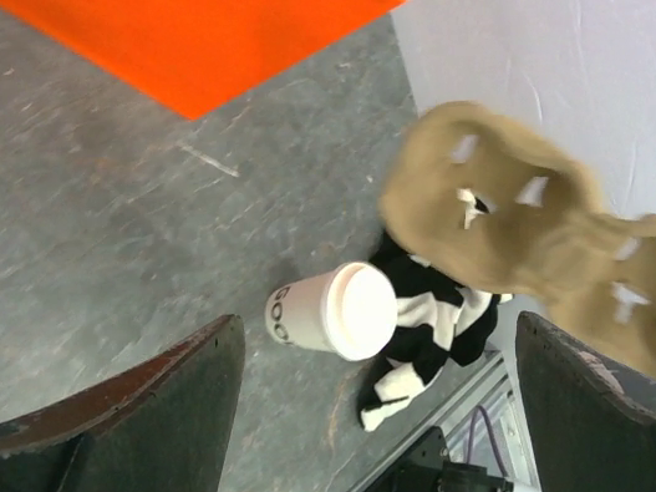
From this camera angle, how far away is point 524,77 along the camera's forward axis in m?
0.713

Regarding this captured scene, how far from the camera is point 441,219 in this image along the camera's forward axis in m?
0.306

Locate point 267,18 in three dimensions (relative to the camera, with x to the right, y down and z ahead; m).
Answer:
(-0.041, -0.159, 0.384)

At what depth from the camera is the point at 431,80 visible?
2.644 ft

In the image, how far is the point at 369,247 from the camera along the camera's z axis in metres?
0.681

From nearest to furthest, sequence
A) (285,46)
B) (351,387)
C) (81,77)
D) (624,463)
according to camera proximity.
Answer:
(624,463)
(285,46)
(81,77)
(351,387)

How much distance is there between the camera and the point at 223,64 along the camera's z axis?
1.451ft

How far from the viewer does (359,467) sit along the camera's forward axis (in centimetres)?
62.0

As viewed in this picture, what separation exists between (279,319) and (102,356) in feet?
0.531

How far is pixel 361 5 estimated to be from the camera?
353 mm

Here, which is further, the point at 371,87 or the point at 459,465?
the point at 371,87

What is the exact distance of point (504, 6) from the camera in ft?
2.311

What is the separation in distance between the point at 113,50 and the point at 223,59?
93 mm

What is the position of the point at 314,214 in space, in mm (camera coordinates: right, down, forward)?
(-14, -36, 626)

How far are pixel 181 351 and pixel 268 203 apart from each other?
1.549ft

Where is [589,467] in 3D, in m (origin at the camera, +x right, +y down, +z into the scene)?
(0.046, 0.039, 0.090)

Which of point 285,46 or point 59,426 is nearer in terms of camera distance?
point 59,426

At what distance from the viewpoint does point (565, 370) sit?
101 mm

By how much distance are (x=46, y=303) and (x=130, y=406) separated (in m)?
0.386

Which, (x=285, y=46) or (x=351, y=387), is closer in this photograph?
(x=285, y=46)

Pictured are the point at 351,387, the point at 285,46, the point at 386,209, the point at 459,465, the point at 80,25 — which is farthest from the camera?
the point at 351,387

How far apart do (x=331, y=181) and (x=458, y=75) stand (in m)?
0.283

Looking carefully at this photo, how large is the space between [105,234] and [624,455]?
45.2cm
